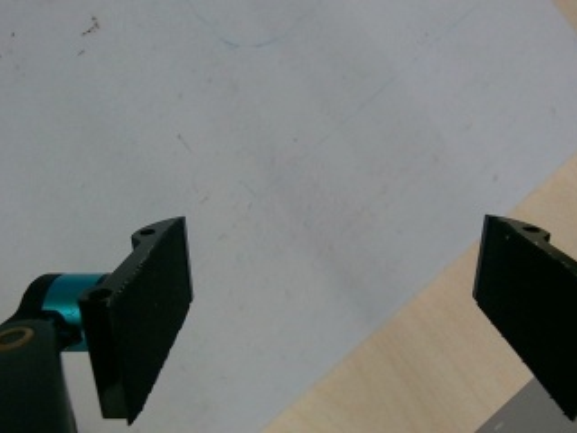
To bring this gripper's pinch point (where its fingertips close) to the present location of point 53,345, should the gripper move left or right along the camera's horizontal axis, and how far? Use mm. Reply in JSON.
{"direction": "left", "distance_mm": 45}

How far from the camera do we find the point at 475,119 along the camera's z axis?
0.28 meters

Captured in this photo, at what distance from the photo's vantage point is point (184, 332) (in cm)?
26.2

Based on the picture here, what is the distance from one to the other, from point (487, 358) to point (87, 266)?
29.3 cm

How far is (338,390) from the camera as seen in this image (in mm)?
284

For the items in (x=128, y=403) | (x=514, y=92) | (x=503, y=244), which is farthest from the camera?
(x=514, y=92)

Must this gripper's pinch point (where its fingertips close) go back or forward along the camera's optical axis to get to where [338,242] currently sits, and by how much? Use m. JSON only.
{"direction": "forward", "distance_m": 0.156}

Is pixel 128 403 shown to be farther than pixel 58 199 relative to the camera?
No

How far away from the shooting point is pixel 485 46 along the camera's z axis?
0.28 m

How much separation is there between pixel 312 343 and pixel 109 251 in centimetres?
14.9

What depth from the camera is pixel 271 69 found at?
10.43 inches

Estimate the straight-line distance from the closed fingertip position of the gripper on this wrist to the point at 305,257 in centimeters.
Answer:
15.6

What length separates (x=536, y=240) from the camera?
82 mm

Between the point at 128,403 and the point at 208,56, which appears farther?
the point at 208,56

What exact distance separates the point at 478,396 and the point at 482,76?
0.768 feet

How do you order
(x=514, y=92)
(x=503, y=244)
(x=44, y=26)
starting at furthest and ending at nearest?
(x=514, y=92) → (x=44, y=26) → (x=503, y=244)

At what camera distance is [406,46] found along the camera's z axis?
271mm

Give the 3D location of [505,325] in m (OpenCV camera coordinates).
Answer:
(0.050, 0.025, 0.090)

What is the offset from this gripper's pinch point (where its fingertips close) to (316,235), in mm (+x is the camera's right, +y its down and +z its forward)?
(9, 6, 155)

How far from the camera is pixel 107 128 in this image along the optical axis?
25.9 centimetres

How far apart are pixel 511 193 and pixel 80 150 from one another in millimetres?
298

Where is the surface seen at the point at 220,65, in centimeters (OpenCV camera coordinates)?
(-4.5, -10.1, 26.3)

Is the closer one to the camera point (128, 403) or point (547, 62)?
point (128, 403)

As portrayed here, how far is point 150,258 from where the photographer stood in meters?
0.08

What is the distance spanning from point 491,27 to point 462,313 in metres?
0.21

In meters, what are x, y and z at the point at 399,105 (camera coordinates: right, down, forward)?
(0.077, -0.077, 0.271)

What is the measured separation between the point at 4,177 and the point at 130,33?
125 mm
